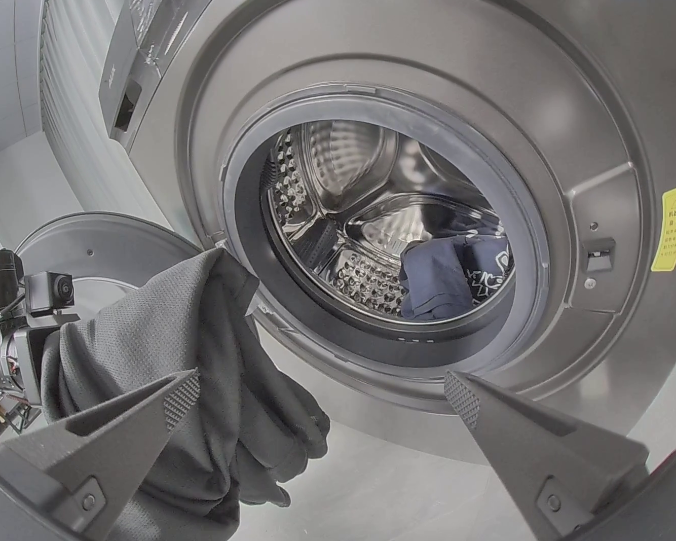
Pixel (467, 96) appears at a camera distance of 4.5 inches.
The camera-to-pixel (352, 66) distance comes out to 5.0 inches.
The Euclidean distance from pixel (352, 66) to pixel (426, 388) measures 13.6 inches.
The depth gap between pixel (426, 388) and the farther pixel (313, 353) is 3.8 inches.
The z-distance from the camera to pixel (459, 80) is 4.3 inches.
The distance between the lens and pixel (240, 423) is 5.7 inches.
